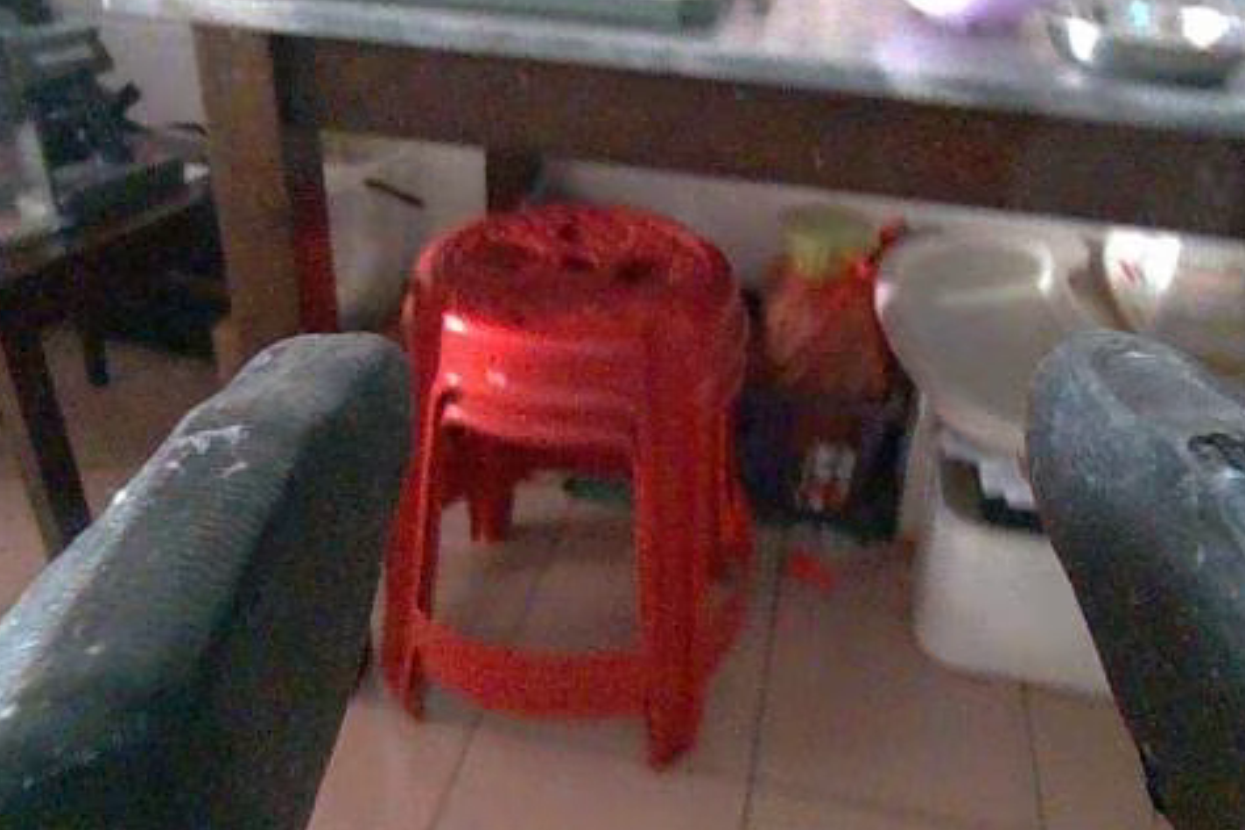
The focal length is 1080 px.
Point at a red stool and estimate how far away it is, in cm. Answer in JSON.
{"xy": [573, 332], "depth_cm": 82.9}
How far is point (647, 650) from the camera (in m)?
0.933
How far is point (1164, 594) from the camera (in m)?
0.074
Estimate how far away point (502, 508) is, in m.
1.210
